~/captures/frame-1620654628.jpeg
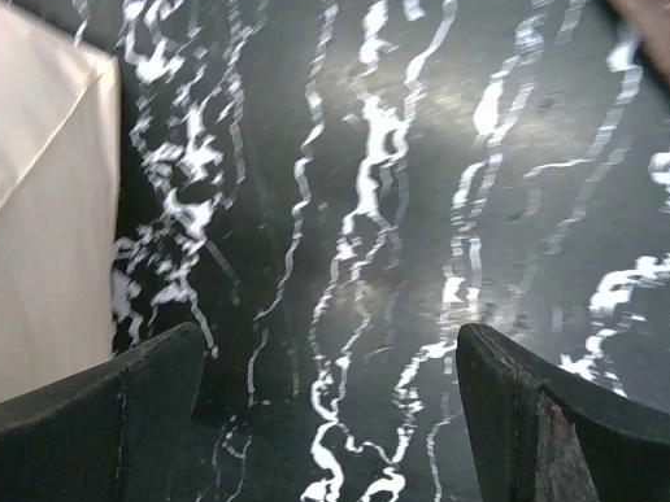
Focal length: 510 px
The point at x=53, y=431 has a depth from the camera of 77 mm.
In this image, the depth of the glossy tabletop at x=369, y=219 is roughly 289 mm.
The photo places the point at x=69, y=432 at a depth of 80 mm.
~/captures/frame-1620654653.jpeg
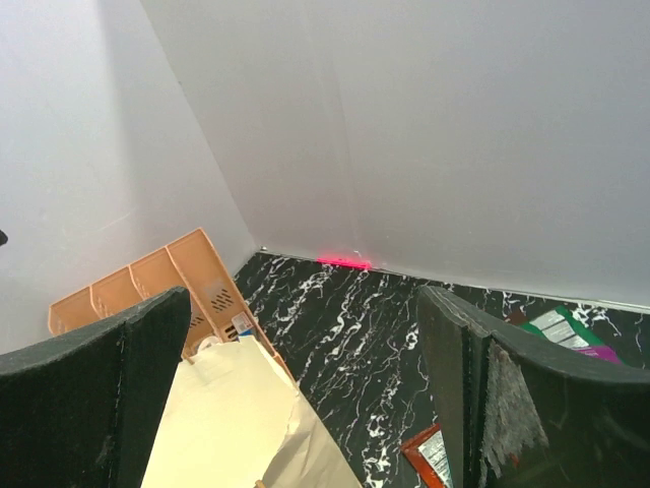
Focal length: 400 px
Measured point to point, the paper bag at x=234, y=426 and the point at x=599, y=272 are 705 mm apart.
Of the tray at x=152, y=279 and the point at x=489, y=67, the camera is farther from the tray at x=152, y=279.
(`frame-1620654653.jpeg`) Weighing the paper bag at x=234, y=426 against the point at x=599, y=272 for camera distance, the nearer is the paper bag at x=234, y=426.
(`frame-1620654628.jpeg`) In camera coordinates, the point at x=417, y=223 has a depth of 287 mm.
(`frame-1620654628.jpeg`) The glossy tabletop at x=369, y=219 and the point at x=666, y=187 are 162 mm apart.
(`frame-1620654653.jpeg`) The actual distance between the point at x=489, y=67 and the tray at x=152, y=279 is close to 742 mm.
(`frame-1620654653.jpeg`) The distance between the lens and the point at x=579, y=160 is 646 mm.
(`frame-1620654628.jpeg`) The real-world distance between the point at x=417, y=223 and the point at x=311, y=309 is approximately 81 mm.
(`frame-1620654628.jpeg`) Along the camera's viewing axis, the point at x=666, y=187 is 268 mm out.
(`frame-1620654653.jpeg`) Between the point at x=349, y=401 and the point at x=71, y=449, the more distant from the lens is the point at x=349, y=401.
